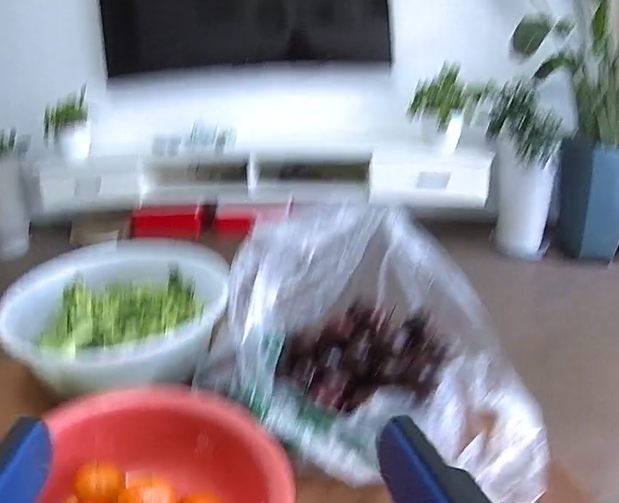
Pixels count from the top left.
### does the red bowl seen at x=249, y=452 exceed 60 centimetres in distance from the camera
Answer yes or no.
no

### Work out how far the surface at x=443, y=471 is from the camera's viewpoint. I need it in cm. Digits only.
9.4

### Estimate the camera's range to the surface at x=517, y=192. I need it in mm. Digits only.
1858

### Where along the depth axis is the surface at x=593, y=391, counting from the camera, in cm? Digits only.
111.4

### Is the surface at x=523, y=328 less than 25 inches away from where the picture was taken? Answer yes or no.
no

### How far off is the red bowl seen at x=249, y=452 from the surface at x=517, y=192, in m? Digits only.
1.891

